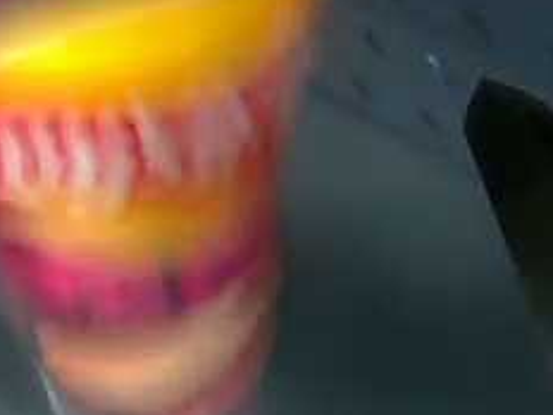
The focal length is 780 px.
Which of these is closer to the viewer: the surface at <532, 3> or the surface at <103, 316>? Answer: surface at <103, 316>
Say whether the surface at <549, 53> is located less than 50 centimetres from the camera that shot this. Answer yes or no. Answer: yes
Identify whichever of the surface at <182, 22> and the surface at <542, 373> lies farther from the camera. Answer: surface at <542, 373>
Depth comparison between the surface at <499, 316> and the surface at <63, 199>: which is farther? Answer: surface at <499, 316>
